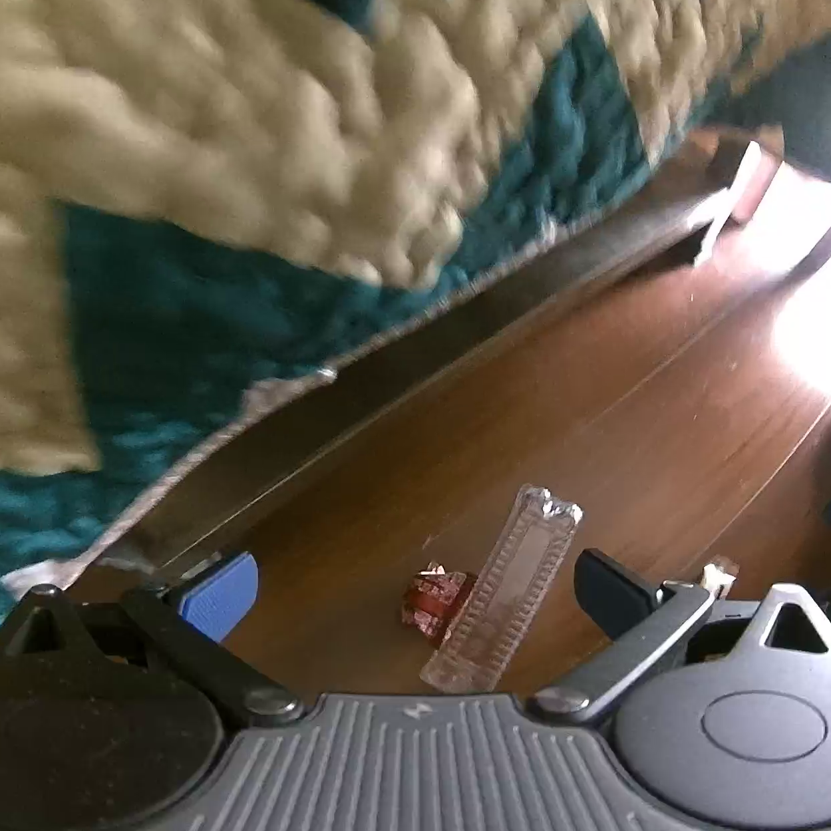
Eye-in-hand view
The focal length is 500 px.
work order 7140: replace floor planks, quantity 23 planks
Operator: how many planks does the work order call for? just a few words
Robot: 23 planks
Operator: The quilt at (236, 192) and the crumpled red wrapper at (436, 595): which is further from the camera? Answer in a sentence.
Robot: It would be the crumpled red wrapper.
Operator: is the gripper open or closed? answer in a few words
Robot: it's open
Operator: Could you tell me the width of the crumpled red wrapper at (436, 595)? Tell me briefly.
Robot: Roughly 3.8 centimeters.
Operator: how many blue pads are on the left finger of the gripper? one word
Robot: one
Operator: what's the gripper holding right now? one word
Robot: nothing
